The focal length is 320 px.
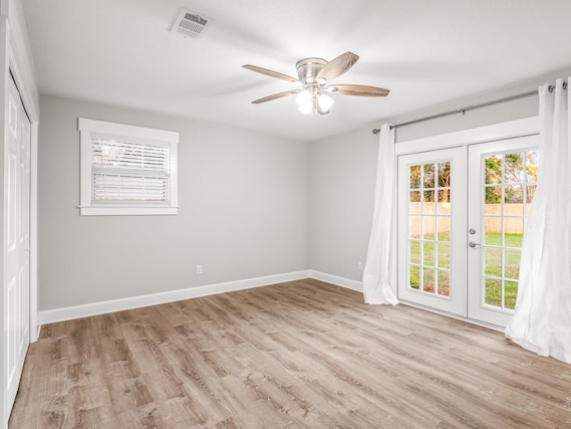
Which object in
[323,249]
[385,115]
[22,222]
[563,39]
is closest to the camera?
[563,39]

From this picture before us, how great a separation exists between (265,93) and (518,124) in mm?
2663

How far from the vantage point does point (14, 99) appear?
225 centimetres

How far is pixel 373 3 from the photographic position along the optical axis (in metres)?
1.97

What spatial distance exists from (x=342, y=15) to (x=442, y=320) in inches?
131

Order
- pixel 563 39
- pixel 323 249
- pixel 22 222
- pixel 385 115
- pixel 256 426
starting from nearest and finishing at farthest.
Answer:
pixel 256 426 → pixel 563 39 → pixel 22 222 → pixel 385 115 → pixel 323 249

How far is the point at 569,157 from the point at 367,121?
2.42 m

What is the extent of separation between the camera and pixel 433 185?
13.2 feet

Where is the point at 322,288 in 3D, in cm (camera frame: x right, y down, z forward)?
(61, 120, 514)

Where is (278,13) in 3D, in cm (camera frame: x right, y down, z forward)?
(-4, -132, 210)

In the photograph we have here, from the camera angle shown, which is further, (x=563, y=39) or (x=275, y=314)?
(x=275, y=314)

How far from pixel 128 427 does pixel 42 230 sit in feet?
8.94

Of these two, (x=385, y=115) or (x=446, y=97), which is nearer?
(x=446, y=97)

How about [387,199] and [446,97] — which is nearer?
[446,97]

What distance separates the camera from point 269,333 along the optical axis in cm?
336

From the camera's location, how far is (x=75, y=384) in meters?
2.42

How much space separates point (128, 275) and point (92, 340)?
108 cm

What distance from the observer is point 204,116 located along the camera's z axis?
446 centimetres

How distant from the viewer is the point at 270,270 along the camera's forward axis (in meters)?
5.47

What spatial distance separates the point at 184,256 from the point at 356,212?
8.84 feet

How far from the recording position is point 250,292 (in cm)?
491

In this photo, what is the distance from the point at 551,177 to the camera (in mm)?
2844

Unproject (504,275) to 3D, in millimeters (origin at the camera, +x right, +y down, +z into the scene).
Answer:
(2382, 665, 3364)
